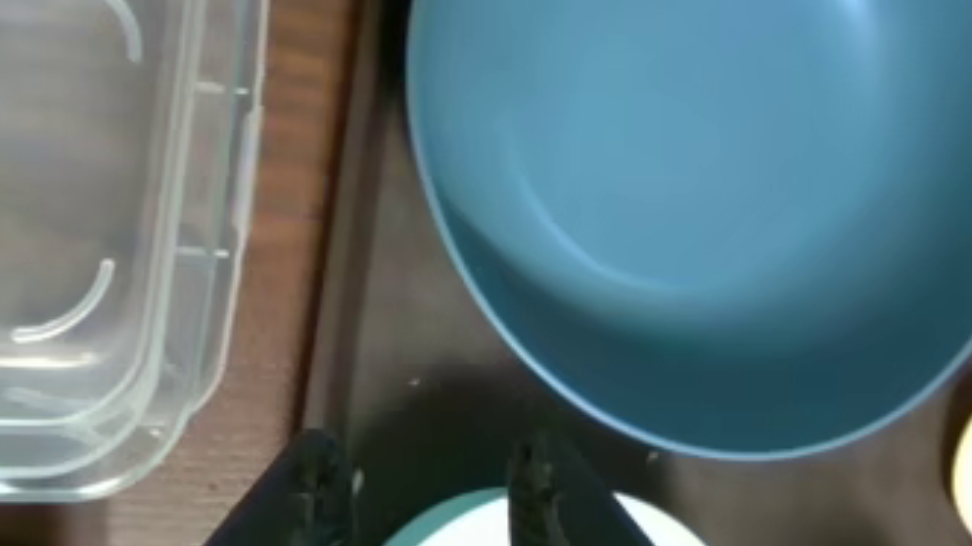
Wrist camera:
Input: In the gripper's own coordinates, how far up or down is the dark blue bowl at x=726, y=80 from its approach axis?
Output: down by 4.9 centimetres
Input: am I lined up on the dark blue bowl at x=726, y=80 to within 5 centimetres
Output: no
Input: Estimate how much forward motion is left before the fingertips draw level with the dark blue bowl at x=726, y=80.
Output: 22.5 centimetres
